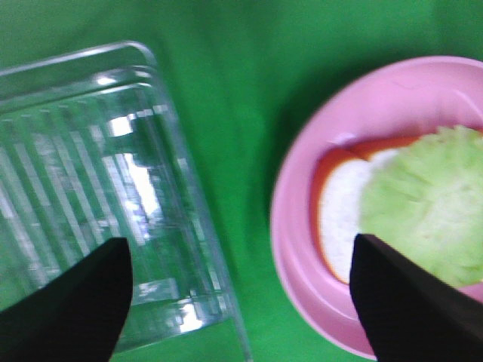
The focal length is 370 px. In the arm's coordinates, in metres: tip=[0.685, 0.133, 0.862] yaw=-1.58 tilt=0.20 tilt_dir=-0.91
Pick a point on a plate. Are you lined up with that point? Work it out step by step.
Plate: pixel (410, 97)
Going straight down, the gripper lands at: (206, 166)
Gap right in the image ≈ 0.134 m
Gap up in the image ≈ 0.046 m
Image right, in the arm's axes = (cos(yaw), sin(yaw)) = (cos(-1.58), sin(-1.58)) = (-0.009, -1.000)
Image up, in the arm's axes = (-sin(yaw), cos(yaw)) = (1.000, -0.009)
Move = gap right × image right + gap up × image up = 0.134 × (-0.009, -1.000) + 0.046 × (1.000, -0.009) = (0.045, -0.134) m
New position = tip + move = (0.685, 0.133) + (0.045, -0.134) = (0.730, -0.001) m
Length of the move = √(0.045² + (-0.134)²) = 0.141 m
Lined up (within 0.02 m)? 0.141 ≥ 0.02, so no
